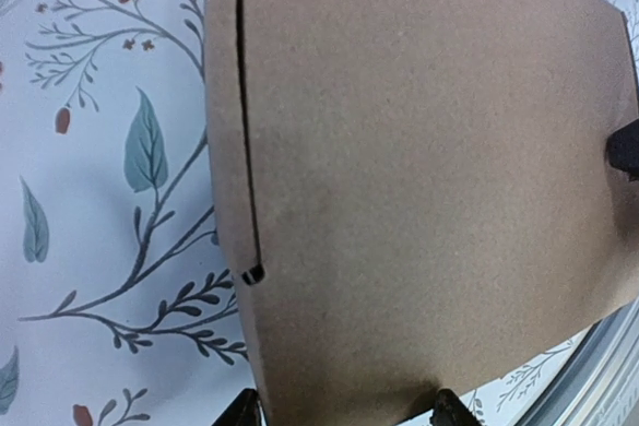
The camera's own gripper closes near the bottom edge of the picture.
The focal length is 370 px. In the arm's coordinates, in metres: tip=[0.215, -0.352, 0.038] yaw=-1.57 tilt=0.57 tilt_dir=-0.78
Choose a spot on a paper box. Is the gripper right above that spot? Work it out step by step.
Paper box: at (413, 116)
Where the gripper would land: (347, 409)
Error right in the picture ≈ 0.008 m
Error up in the picture ≈ 0.075 m
Picture right, in the arm's axes = (cos(yaw), sin(yaw)) = (cos(-1.57), sin(-1.57)) = (0.001, -1.000)
Picture up, in the arm's axes = (-sin(yaw), cos(yaw)) = (1.000, 0.001)
Move = error right · picture right + error up · picture up = 0.008 · (0.001, -1.000) + 0.075 · (1.000, 0.001) = (0.075, -0.008) m
Target = tip + move = (0.215, -0.352) + (0.075, -0.008) = (0.290, -0.360) m
Length of the move = √(0.075² + (-0.008)²) = 0.075 m
Lined up (within 0.02 m)? 0.075 ≥ 0.02, so no
